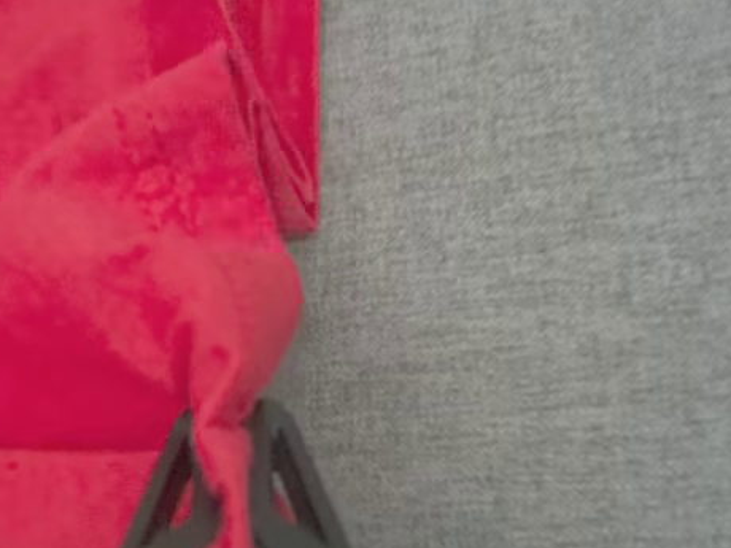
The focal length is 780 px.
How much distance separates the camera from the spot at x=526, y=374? 0.126 m
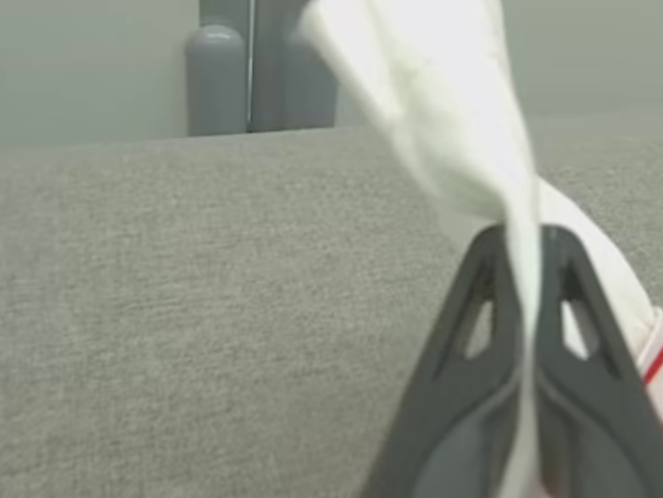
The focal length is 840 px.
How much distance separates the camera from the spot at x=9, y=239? 0.265 m
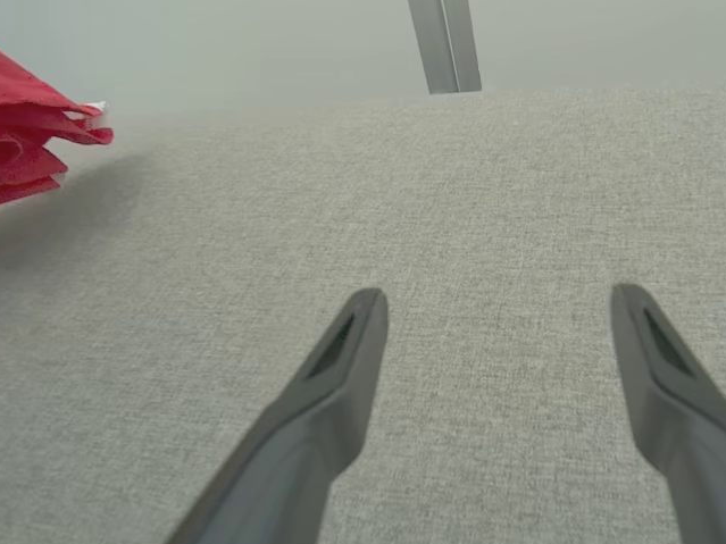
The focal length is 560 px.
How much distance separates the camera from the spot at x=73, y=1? 0.852 m
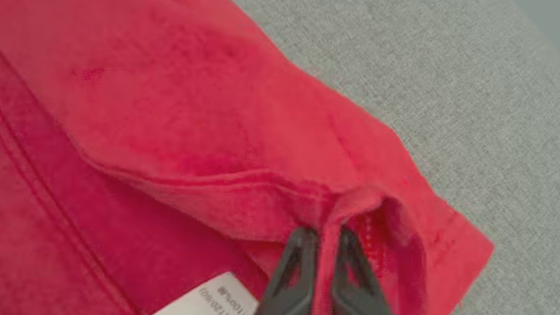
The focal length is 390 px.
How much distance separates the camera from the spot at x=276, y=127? 0.121 m
